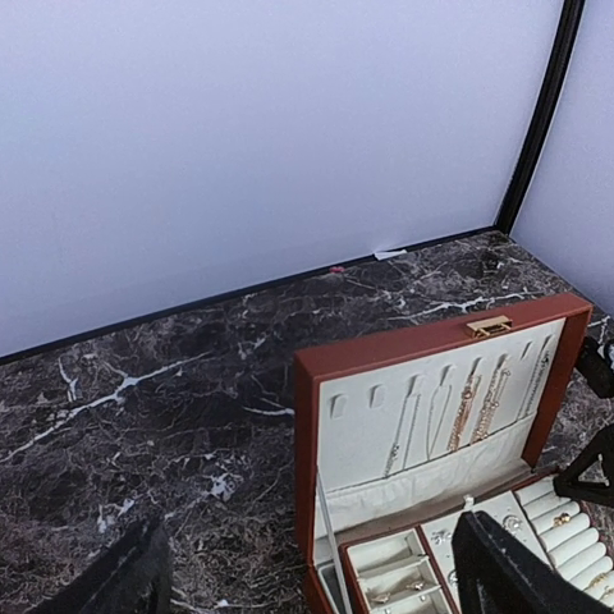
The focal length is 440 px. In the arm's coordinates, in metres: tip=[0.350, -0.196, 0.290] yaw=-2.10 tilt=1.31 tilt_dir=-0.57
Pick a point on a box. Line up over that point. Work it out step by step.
Box: pixel (424, 422)
Spot straight below the gripper: below the image
Error right in the image ≈ 0.095 m
Error up in the image ≈ 0.134 m
Image right, in the arm's axes = (cos(yaw), sin(yaw)) = (cos(-2.10), sin(-2.10)) = (-0.505, -0.863)
Image up, in the arm's axes = (-sin(yaw), cos(yaw)) = (0.863, -0.505)
Move = error right × image right + error up × image up = 0.095 × (-0.505, -0.863) + 0.134 × (0.863, -0.505) = (0.068, -0.150) m
Goal = tip + move = (0.350, -0.196) + (0.068, -0.150) = (0.418, -0.346) m
Length of the move = √(0.068² + (-0.150)²) = 0.165 m
Lined up to begin with (within 0.02 m)? 0.165 ≥ 0.02, so no
